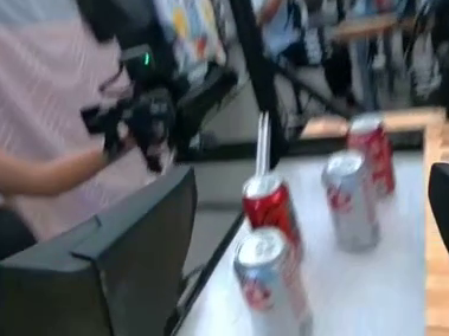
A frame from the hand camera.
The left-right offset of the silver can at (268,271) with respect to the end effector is 0.8 inches left.
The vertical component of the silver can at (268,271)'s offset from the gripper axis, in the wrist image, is 8.5 inches down.
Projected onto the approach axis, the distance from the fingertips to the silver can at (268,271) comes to 8.3 inches.
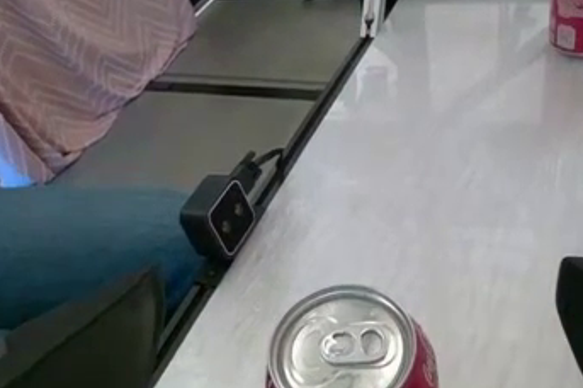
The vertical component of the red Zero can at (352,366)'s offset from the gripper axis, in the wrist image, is 2.6 inches down.
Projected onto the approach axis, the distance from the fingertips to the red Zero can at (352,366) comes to 2.6 inches.
